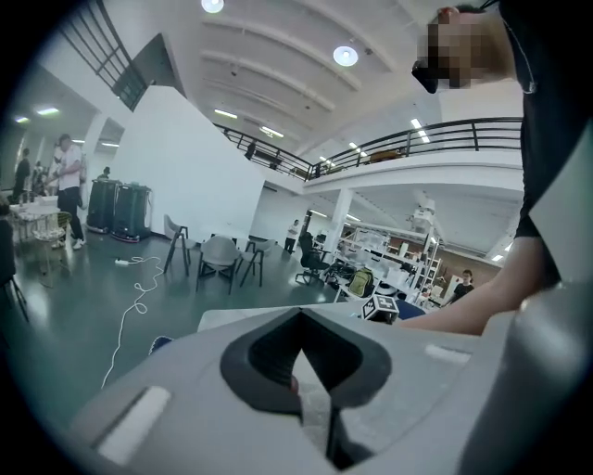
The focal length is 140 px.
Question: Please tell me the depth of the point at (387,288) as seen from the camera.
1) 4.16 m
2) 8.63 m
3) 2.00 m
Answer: 3

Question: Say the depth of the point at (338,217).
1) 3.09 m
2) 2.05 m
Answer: 1

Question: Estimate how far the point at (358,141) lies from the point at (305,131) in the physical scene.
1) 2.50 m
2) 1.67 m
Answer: 1

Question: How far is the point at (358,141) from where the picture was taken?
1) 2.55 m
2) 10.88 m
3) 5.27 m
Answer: 3

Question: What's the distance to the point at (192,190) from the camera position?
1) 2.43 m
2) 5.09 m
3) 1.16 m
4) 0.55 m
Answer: 1

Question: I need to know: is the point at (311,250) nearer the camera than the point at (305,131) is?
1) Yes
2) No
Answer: 1

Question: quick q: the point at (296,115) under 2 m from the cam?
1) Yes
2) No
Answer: 2

